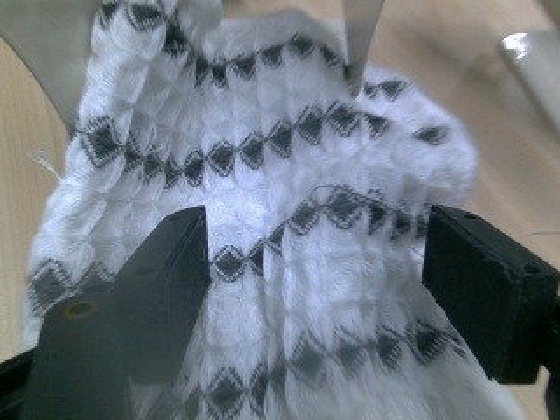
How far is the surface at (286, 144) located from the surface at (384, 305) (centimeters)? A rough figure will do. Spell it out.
Six centimetres.

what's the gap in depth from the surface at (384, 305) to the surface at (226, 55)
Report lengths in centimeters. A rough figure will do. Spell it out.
Five centimetres.

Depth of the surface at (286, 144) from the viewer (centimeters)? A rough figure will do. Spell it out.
Thirteen centimetres.

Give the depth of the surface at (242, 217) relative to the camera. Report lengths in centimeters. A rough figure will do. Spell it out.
Eleven centimetres.

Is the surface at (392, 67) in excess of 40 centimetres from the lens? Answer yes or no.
No.

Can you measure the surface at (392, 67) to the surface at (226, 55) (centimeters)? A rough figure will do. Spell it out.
Eight centimetres.

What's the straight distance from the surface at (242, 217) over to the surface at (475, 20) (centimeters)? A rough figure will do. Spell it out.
Seventeen centimetres.

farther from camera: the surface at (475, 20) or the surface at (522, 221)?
The surface at (475, 20).

